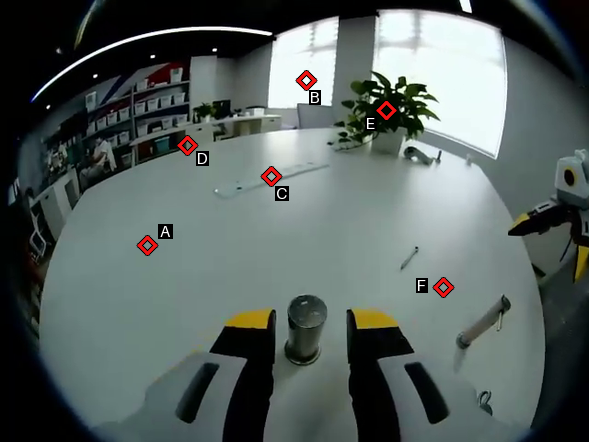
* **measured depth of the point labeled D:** 205.7 cm
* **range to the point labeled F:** 17.7 cm
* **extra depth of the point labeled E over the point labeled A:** 43.4 cm
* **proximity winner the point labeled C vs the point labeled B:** the point labeled C
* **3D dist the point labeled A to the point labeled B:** 359.1 cm
